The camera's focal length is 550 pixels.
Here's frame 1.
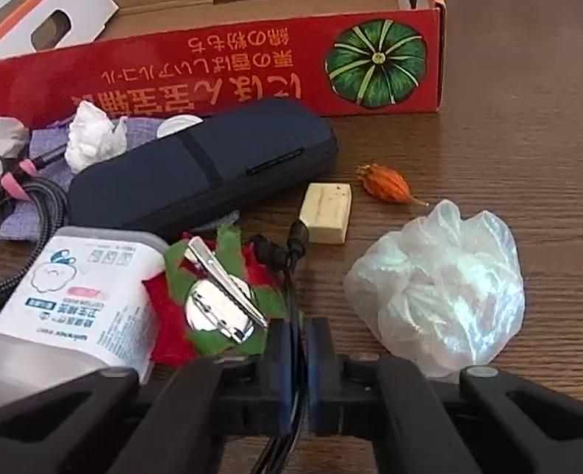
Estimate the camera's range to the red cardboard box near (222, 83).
~315 mm
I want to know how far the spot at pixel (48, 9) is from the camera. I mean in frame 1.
~423 mm
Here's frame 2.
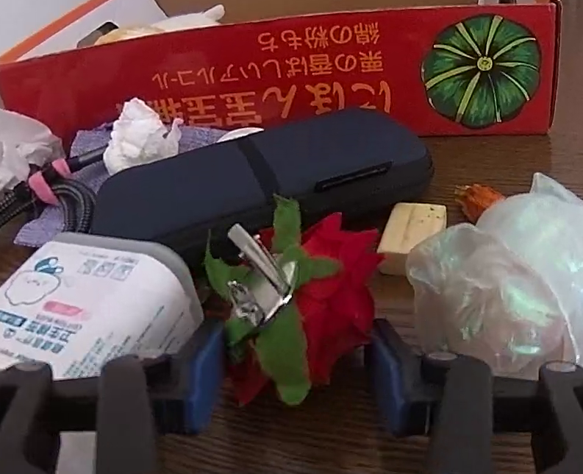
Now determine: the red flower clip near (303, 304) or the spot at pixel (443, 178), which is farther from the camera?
The spot at pixel (443, 178)
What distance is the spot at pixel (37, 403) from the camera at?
~78 mm
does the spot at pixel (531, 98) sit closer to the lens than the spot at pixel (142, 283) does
No
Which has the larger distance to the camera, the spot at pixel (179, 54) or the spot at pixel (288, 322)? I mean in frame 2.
The spot at pixel (179, 54)
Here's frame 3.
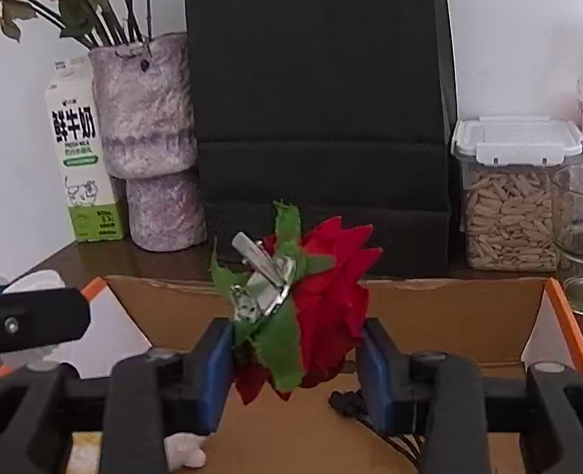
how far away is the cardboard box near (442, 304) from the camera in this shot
~352 mm
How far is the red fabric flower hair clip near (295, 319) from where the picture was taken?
~127 mm
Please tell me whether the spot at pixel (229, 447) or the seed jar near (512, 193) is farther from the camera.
The seed jar near (512, 193)
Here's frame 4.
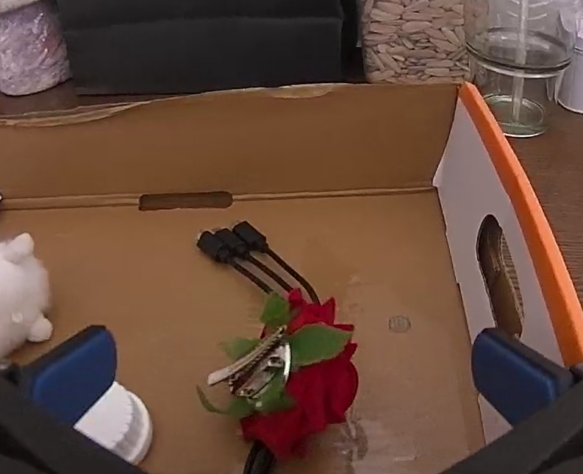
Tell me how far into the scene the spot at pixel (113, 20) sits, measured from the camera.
~430 mm
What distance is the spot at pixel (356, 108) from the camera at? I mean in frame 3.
~473 mm
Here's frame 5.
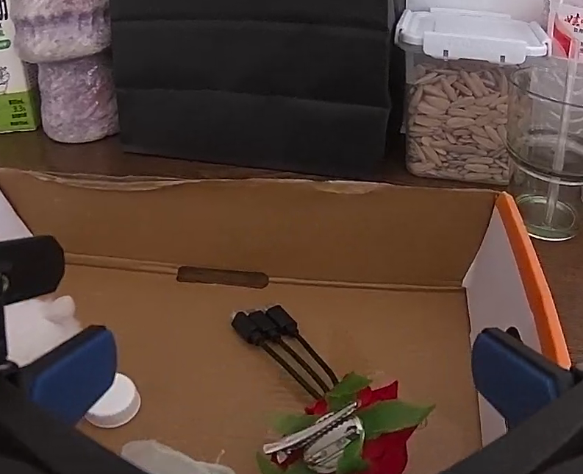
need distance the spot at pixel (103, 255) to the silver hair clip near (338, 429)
~216 mm
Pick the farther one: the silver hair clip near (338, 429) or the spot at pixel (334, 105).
The spot at pixel (334, 105)
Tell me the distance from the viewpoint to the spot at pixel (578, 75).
~359 mm
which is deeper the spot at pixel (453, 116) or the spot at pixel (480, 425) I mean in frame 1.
The spot at pixel (453, 116)
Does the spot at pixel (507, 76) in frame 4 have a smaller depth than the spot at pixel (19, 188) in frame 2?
No
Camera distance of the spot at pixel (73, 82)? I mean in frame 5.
~503 mm
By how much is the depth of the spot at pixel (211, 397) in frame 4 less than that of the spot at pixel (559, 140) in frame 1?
69 mm
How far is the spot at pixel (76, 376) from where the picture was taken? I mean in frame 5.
~106 mm
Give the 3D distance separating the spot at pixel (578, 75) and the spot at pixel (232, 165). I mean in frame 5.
~302 mm
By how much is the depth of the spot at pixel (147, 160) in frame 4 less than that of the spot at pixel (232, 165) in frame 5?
173 mm
